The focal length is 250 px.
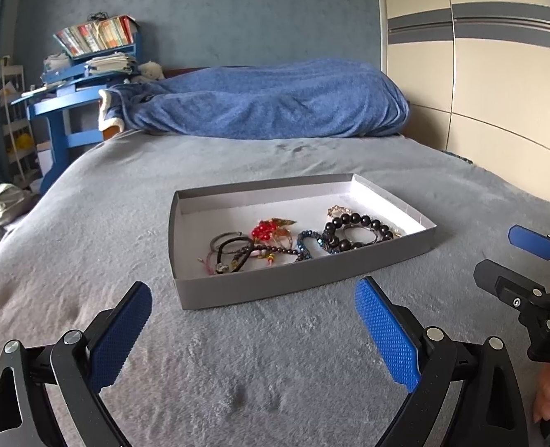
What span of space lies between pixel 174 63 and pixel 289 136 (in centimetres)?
113.3

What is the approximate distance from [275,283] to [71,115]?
6.823 feet

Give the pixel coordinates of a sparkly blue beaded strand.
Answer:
[306,242]

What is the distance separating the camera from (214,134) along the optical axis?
93.1cm

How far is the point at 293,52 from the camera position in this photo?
61.28 inches

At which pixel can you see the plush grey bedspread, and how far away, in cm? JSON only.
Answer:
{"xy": [110, 207], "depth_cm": 34.8}

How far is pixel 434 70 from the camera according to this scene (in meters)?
1.231

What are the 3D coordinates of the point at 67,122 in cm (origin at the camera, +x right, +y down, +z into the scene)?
(-154.7, -74.9, 131.7)

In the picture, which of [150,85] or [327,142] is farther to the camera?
[150,85]

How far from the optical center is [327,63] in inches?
45.30

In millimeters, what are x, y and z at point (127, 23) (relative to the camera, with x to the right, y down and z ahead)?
(-912, -1274, 1027)

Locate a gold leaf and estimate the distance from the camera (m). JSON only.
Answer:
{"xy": [283, 221], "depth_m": 0.326}

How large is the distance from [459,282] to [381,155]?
0.590 meters

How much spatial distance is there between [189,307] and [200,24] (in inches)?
73.54

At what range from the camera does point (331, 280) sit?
228 mm

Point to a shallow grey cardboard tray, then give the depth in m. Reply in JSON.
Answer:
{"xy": [296, 284], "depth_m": 0.213}

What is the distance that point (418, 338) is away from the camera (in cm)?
6.8

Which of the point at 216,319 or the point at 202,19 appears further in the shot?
the point at 202,19

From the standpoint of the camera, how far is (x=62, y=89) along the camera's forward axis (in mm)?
910

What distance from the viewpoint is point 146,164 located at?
560mm

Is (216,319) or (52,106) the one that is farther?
(52,106)
